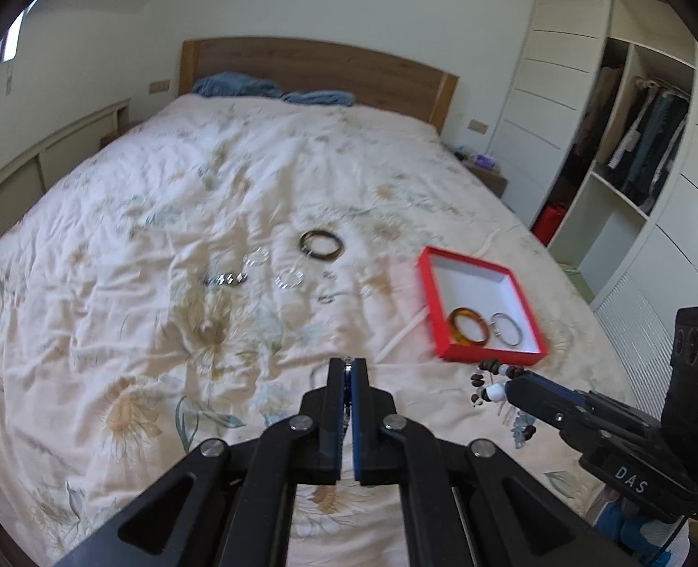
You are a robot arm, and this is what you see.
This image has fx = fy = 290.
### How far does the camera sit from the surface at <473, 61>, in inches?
57

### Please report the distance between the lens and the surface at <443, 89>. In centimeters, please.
156

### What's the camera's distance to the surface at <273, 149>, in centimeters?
82

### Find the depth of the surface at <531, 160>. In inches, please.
60

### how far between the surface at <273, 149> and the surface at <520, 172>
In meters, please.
1.70

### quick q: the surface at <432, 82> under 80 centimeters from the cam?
no

